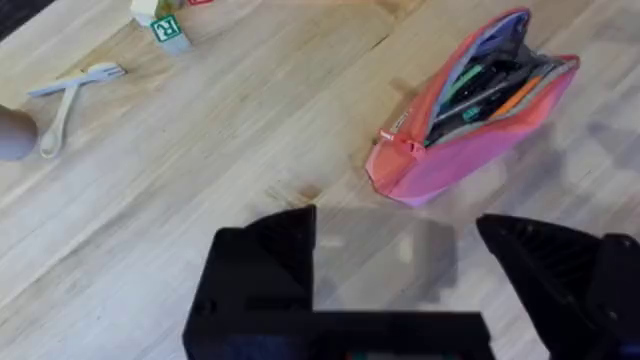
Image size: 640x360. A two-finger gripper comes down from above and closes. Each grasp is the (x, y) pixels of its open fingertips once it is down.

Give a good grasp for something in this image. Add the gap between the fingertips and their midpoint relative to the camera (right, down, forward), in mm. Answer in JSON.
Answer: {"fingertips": [[93, 62], [97, 89]], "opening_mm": 34, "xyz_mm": [-265, -129, 436]}

